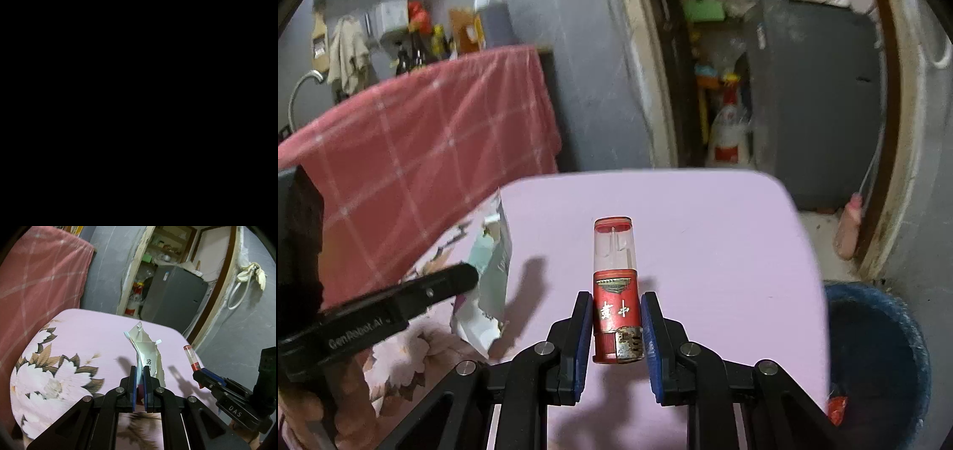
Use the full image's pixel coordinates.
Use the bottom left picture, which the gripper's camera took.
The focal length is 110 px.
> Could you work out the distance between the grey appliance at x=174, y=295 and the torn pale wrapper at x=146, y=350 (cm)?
I get 96.2 centimeters.
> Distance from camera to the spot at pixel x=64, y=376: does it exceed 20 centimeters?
no
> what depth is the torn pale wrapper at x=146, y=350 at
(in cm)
Around 14.6 centimeters.
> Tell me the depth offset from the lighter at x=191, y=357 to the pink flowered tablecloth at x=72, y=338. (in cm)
The gap is 3.6 centimeters.
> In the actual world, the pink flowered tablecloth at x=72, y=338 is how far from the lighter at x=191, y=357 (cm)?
Close to 23.6 centimeters.
